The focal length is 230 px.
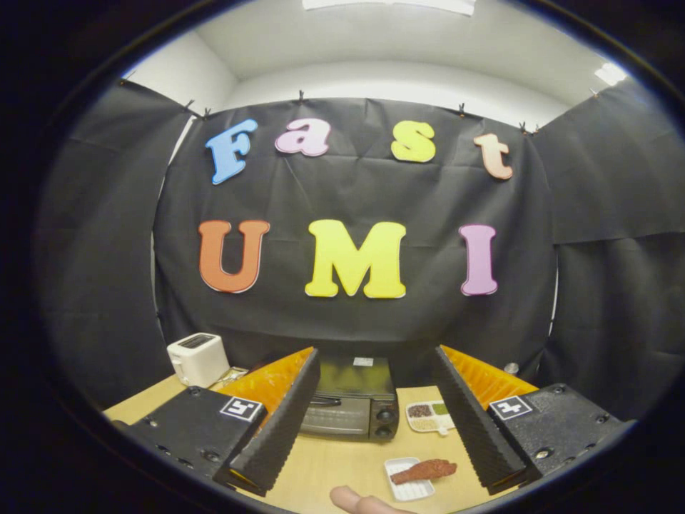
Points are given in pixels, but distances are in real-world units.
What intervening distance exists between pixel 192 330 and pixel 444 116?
1617mm

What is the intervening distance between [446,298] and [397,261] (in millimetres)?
230

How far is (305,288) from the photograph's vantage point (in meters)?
0.79

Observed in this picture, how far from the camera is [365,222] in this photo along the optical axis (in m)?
0.81

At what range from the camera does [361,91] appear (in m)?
0.88

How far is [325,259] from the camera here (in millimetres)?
800

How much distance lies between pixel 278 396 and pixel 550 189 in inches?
49.15

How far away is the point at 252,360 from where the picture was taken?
0.76 metres

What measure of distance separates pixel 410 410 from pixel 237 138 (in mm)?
1391

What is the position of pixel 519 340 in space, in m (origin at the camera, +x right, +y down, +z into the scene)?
(0.720, 0.408, 0.678)

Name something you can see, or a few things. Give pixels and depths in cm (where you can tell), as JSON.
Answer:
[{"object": "reddish-brown food", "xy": [425, 472]}, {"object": "black toaster oven", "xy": [350, 403], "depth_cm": 34.3}, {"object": "white toaster", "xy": [198, 359], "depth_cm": 53.5}]

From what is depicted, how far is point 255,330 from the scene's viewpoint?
772 millimetres

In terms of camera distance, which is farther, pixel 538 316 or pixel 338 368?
pixel 538 316

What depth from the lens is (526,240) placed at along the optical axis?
717 millimetres

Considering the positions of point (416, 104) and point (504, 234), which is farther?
point (416, 104)

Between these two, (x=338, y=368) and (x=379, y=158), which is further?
(x=379, y=158)

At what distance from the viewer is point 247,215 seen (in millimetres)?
825

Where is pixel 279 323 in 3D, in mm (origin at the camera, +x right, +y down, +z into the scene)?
(-233, 270, 772)
